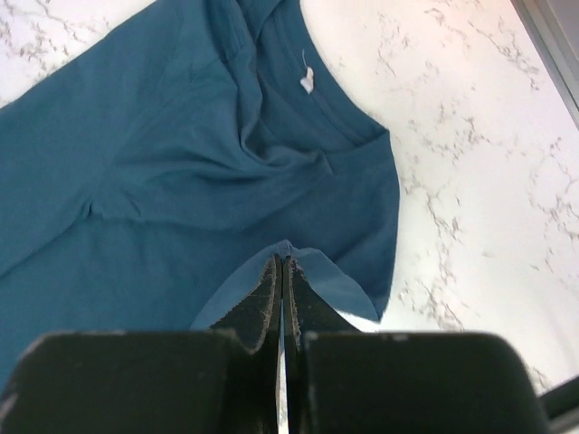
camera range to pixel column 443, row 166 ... 12.8in
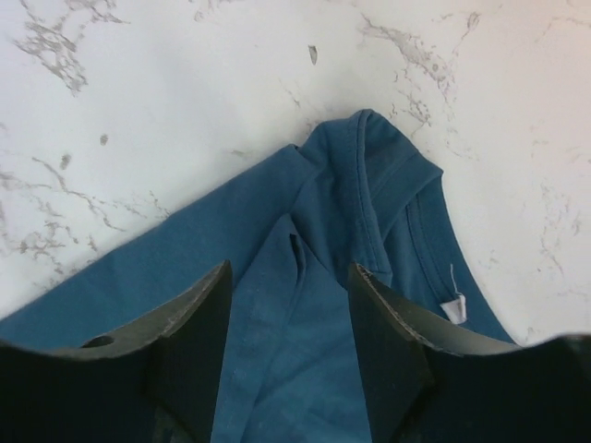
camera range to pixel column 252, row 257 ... 8.4in
